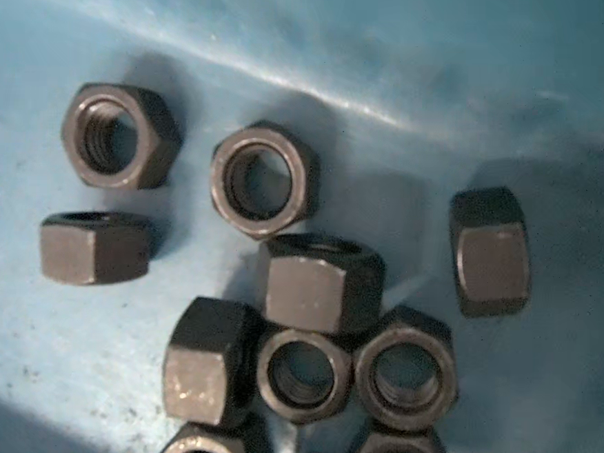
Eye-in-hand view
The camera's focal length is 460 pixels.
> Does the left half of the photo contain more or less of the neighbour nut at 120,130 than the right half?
more
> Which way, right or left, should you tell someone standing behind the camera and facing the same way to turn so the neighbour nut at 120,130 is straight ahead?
left
